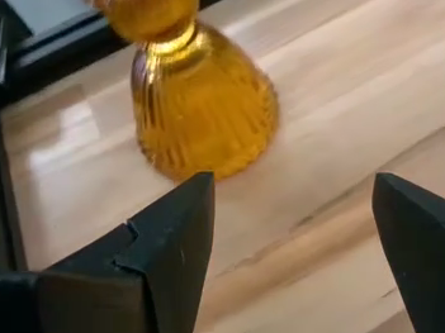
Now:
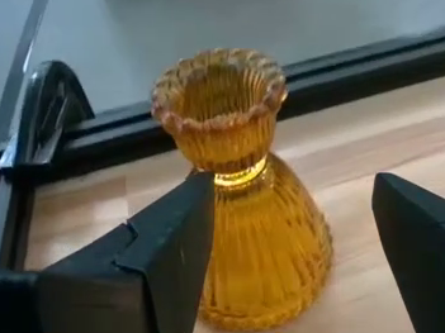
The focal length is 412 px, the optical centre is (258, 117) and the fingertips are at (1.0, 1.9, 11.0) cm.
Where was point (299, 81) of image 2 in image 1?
out of view
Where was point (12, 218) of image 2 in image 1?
out of view
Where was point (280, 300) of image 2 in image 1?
[239, 150]
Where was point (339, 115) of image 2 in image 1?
out of view
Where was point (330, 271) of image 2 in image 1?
[278, 119]
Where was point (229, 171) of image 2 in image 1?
[167, 41]
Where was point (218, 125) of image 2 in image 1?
out of view
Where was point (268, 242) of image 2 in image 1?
[221, 108]
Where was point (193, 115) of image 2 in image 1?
out of view
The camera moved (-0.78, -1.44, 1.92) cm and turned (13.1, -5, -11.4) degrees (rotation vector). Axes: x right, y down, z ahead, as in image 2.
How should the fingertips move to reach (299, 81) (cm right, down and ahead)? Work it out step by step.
In image 1: out of view, so can't triangulate
Depth ≈ 23.0 cm
Right of the camera = (x − centre x) × depth / focal length = (299 − 258) × 23.0 / 412 = 2.3 cm
Down from the camera = (y − centre y) × depth / focal length = (81 − 117) × 23.0 / 412 = -2.0 cm
Offset = (right, down, depth) − fingertips = (2.3, -2.0, 23.0) − (1.0, 1.9, 11.0) = (1.3, -3.9, 12.0) cm
Between the fingers? no
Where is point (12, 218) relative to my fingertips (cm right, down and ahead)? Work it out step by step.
In image 1: out of view, so can't triangulate
Depth ≈ 18.0 cm
Right of the camera ≈ -10.9 cm
Down from the camera ≈ 4.4 cm
Offset = (right, down, depth) − fingertips = (-10.9, 4.4, 18.0) − (1.0, 1.9, 11.0) = (-11.9, 2.5, 7.0) cm
Between the fingers? no
